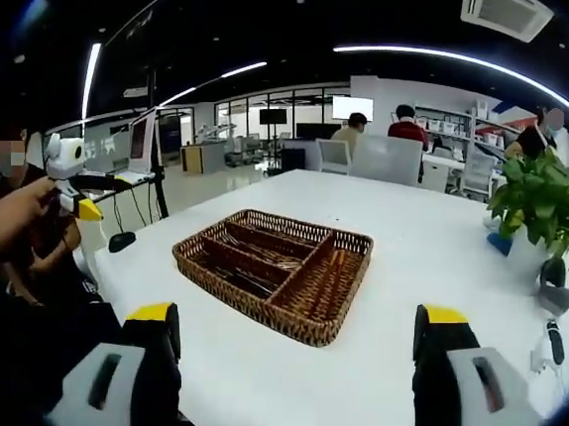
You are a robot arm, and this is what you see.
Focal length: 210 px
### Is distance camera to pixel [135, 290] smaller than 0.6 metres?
yes

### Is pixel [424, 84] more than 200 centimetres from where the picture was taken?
yes

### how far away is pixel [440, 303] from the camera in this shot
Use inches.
11.2 inches

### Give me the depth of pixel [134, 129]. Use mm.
704 millimetres

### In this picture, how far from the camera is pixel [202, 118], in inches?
225.0 inches

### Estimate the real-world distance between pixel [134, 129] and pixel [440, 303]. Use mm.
1189 millimetres

